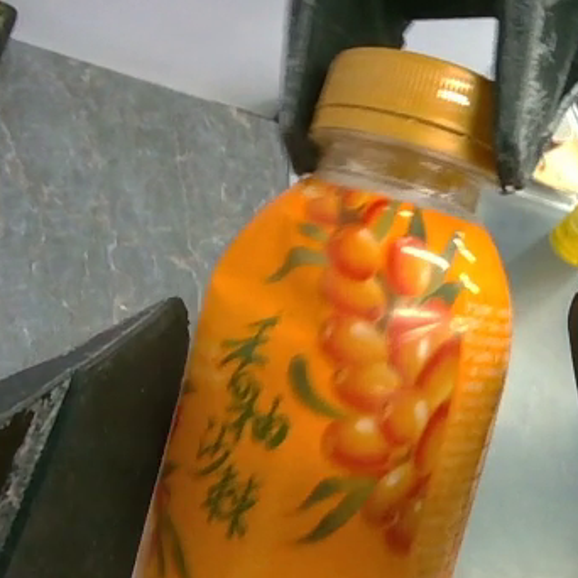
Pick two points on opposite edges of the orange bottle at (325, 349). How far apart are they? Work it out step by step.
Actual size ≈ 5.9 cm
Edge pixels: (201, 318), (499, 393)
Size in pixels = √((499 − 201)² + (393 − 318)²) = 307 px
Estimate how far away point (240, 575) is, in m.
0.11
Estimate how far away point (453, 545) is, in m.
0.12
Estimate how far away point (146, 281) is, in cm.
59.3
